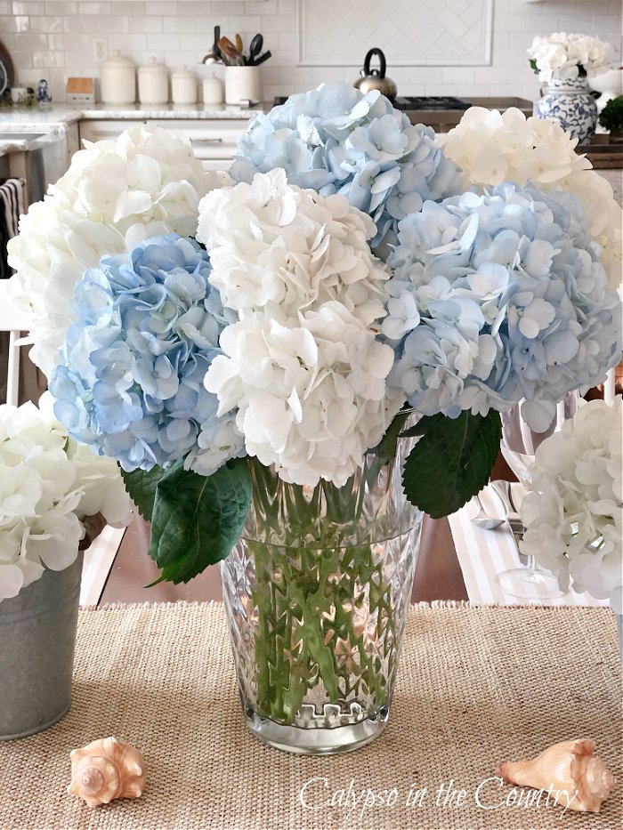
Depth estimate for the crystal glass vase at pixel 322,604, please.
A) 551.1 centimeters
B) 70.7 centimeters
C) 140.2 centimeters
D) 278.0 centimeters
C) 140.2 centimeters
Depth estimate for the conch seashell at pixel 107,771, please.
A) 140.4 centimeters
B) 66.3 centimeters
A) 140.4 centimeters
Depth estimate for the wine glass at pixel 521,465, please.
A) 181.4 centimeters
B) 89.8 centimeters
A) 181.4 centimeters
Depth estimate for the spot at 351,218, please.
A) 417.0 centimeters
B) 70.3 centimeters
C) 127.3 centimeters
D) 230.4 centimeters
C) 127.3 centimeters
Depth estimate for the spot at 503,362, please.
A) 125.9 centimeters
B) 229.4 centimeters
A) 125.9 centimeters
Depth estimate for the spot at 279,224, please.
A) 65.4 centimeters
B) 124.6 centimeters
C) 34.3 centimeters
B) 124.6 centimeters
